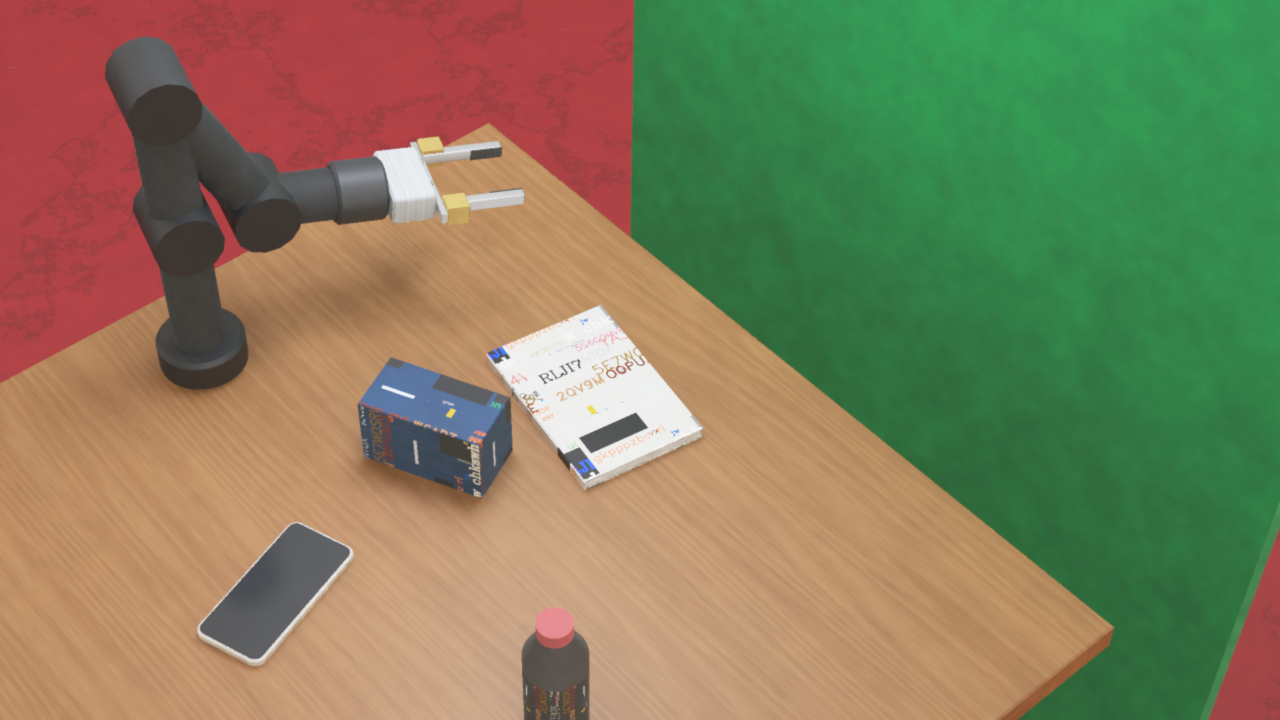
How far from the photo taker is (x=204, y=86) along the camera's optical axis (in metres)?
3.42

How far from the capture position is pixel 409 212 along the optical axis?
6.497ft

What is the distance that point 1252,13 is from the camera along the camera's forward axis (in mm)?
1668

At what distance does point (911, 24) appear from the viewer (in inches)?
78.51

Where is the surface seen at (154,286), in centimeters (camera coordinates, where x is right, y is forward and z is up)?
(-70.5, 311.1, 10.7)

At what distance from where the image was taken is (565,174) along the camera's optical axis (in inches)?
129.55

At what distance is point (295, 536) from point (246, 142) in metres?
1.57

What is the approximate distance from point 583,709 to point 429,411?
32.3cm

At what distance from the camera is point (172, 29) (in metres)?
3.52

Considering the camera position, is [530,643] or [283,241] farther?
[283,241]

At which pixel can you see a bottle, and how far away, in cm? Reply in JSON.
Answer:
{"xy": [555, 669], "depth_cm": 167.0}

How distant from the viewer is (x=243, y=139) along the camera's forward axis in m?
3.33

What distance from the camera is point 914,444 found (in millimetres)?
2333

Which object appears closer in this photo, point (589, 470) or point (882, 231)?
point (589, 470)

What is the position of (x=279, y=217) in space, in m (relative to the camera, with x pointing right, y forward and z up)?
(-0.326, 1.939, 0.129)

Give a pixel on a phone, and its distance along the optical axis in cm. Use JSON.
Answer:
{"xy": [275, 594], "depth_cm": 183.3}

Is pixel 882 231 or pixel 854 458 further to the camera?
pixel 882 231

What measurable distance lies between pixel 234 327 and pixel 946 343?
719 mm

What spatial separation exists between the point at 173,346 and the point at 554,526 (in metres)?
0.40
